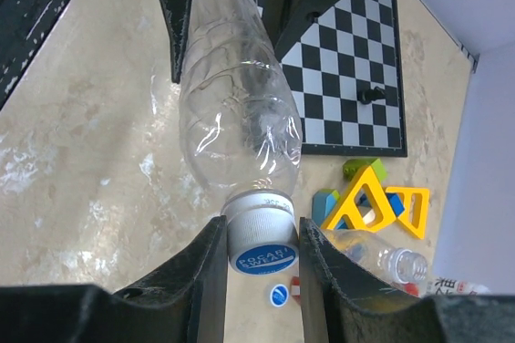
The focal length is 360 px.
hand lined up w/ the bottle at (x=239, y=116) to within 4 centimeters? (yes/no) yes
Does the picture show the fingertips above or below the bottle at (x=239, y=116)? below
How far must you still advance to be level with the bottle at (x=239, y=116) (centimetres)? approximately 4.7 centimeters
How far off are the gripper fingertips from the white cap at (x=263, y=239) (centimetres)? approximately 3.3 centimeters
